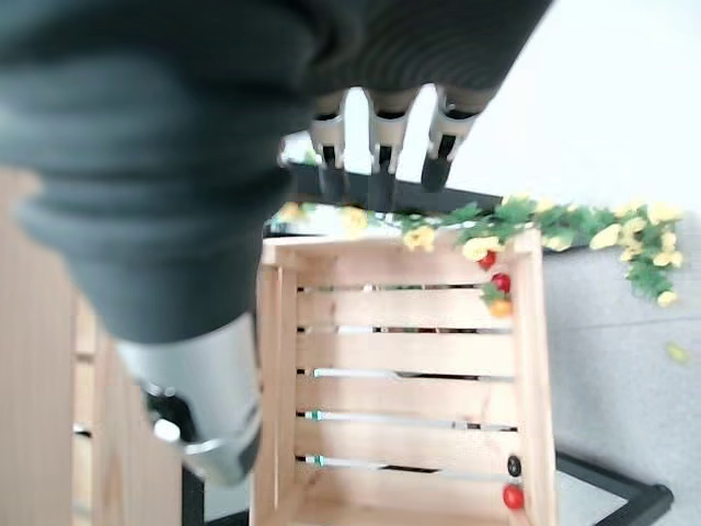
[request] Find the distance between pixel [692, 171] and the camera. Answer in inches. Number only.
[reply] 22.5
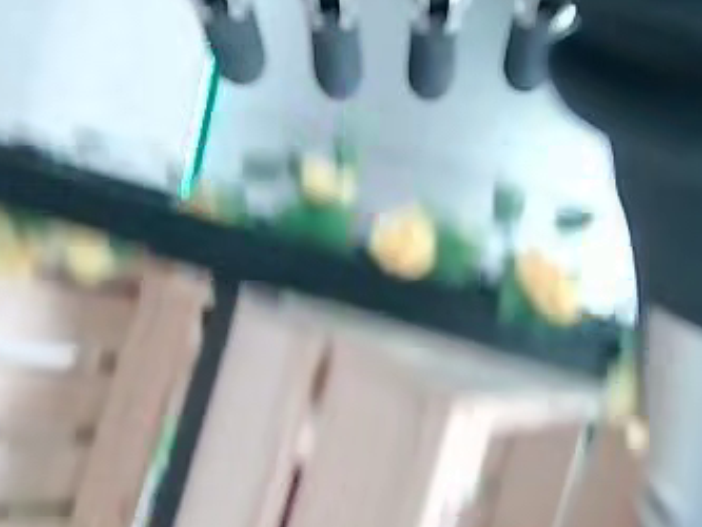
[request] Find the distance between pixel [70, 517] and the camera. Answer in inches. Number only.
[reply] 24.7
